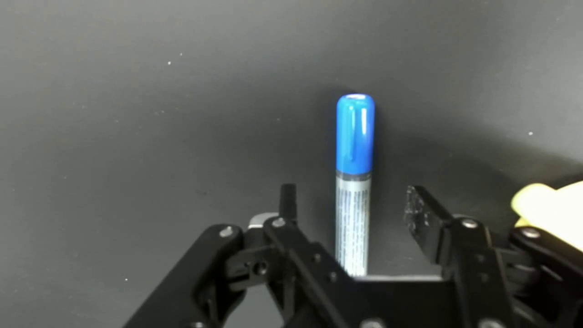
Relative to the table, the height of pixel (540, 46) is 0 millimetres.
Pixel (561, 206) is 25 millimetres above the table.
